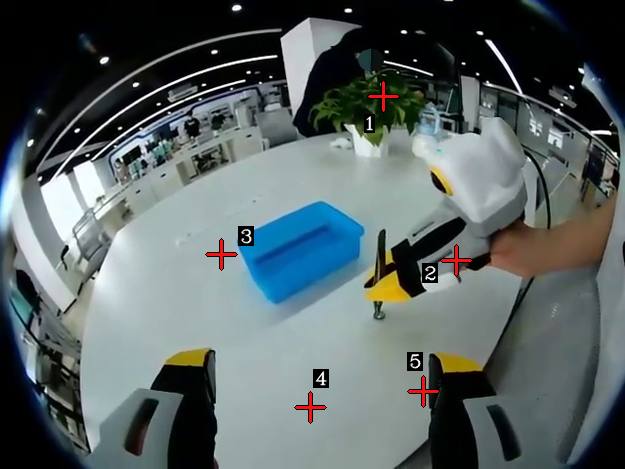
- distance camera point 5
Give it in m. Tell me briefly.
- Its depth is about 0.168m.
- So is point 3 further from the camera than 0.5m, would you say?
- No
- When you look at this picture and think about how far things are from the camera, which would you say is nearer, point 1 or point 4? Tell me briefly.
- Going with point 4.
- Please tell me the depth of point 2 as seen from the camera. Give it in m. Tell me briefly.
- Its depth is about 0.139m.
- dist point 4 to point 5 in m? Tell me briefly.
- That's roughly 0.124m.
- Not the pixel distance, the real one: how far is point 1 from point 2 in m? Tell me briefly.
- Roughly 0.595m.
